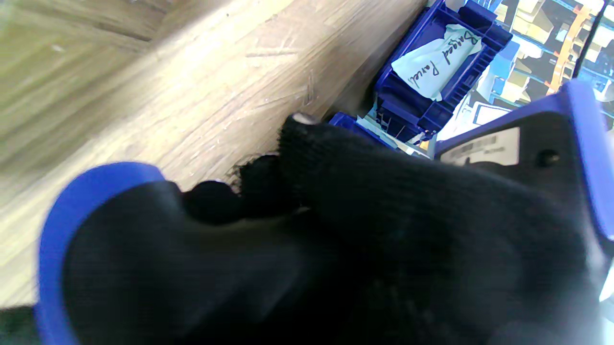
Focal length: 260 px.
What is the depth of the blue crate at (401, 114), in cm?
41.7
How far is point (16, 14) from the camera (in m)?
0.06
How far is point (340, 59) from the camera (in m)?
0.27
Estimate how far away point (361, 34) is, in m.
0.28
